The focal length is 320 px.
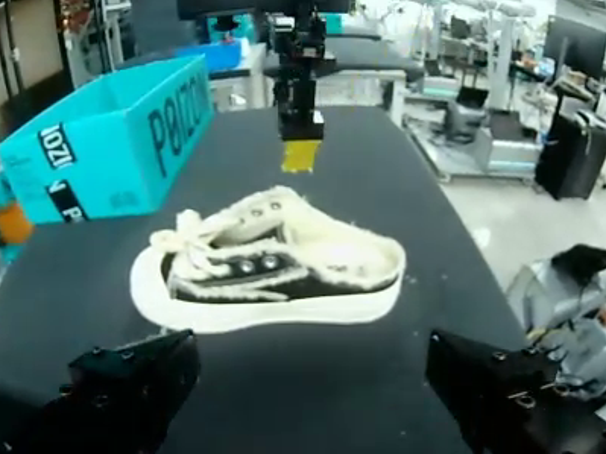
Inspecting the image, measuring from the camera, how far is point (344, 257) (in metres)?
0.29

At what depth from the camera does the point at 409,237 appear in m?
0.37

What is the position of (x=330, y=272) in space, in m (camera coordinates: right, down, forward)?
(0.022, 0.036, 0.253)

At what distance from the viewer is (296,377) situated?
0.24m

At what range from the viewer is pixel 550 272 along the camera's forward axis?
2.686 feet

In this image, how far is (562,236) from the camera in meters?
1.37

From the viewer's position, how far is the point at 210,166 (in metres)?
0.53

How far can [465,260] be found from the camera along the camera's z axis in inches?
13.27

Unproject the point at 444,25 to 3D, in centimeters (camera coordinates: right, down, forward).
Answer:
(166.5, -240.0, 299.8)

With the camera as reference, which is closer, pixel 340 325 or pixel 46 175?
pixel 340 325

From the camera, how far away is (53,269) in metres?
0.34

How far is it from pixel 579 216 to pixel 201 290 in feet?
7.31

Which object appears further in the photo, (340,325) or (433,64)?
(433,64)

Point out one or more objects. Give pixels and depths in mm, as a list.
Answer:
- shoe [272,269]: 235 mm

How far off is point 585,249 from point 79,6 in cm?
445.9

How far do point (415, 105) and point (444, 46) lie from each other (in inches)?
56.05

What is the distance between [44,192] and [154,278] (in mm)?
309
